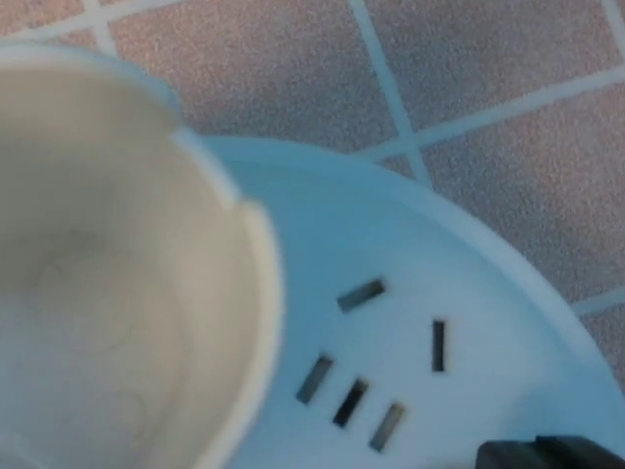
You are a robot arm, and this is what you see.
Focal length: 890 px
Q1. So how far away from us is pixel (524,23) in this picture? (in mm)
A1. It's roughly 160 mm from the lens.

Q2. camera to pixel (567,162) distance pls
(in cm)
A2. The depth is 16.0 cm.

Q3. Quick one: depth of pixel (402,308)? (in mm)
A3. I'd say 124 mm.

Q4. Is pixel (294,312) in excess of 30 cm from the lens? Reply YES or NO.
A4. NO.

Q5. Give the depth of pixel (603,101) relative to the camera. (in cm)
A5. Close to 16.3 cm.

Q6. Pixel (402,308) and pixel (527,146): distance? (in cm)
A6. Approximately 4.8 cm.

